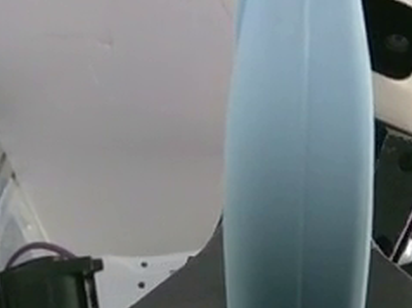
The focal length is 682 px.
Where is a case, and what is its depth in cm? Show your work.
Pixel: (297, 137)
Edges: (223, 211), (370, 215)
Size in the image = √((370 - 223)² + (215 - 211)²) = 147 px
Real size ≈ 1.5 cm
Distance = focal length × real size / size in the image = 682 × 1.5 / 147 = 7.0 cm
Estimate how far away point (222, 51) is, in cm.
80.9
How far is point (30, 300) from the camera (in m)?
0.541
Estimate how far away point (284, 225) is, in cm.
6.6
